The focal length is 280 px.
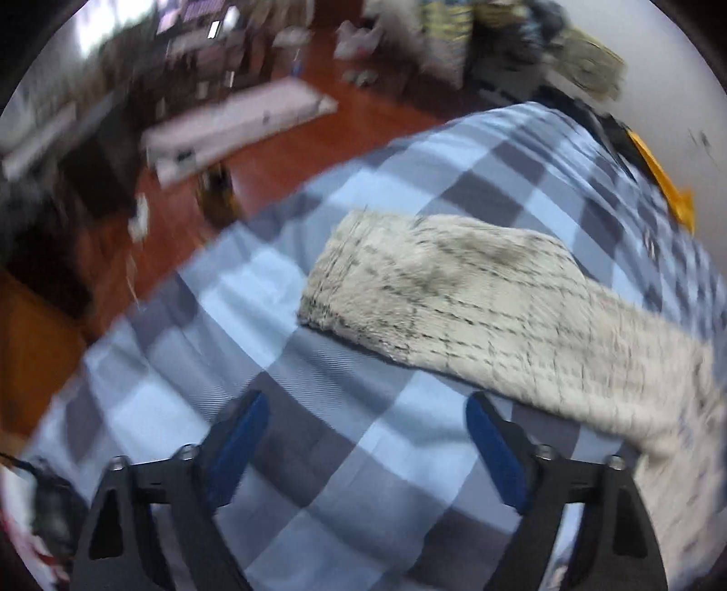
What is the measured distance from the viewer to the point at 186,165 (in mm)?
817

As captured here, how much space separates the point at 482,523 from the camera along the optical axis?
0.14m

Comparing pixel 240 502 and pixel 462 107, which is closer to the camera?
pixel 240 502

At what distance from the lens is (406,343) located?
6.99 inches

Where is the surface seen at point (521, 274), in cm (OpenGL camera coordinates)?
(12.5, 3.2, -20.3)

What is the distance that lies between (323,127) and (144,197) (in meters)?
0.82

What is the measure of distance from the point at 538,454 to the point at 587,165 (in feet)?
1.83

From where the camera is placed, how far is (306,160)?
3.034ft

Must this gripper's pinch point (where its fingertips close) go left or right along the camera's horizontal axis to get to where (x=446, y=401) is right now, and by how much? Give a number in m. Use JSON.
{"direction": "right", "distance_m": 0.051}

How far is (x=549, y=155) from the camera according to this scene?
1.050 feet

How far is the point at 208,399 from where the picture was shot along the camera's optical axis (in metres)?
0.15

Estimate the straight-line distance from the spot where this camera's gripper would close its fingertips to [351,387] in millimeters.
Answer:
39

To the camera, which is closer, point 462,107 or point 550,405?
point 550,405

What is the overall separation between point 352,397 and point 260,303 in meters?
0.09

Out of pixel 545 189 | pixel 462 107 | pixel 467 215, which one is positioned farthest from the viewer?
pixel 462 107

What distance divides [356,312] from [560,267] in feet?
0.59

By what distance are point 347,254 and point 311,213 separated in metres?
0.07

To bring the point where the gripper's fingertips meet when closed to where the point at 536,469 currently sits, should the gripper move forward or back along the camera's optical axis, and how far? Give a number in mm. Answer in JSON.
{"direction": "back", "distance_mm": 71}

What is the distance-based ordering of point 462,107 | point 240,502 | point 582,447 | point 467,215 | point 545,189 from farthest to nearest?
1. point 462,107
2. point 545,189
3. point 467,215
4. point 582,447
5. point 240,502

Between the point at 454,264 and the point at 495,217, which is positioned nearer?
the point at 454,264

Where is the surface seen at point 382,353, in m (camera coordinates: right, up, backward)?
(0.010, -0.025, -0.177)

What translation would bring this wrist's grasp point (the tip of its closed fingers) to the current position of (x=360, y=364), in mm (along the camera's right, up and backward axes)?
(-4, 3, -43)

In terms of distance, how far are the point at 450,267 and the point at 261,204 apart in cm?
81.4

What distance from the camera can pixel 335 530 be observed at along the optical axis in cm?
13.0

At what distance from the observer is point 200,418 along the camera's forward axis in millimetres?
149

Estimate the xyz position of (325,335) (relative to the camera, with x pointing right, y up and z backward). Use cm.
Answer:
(-2.7, -1.4, -17.9)

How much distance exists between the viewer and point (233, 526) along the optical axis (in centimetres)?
12.2
